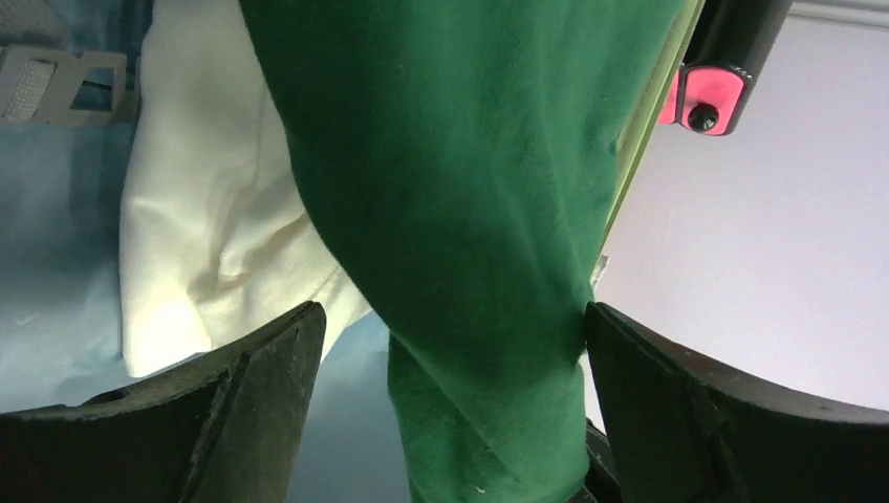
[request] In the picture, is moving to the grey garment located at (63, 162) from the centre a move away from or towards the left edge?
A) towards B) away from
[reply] A)
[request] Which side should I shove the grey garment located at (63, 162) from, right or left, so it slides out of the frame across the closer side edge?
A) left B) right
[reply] B)
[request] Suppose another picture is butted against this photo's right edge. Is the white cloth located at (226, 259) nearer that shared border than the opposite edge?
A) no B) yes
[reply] A)
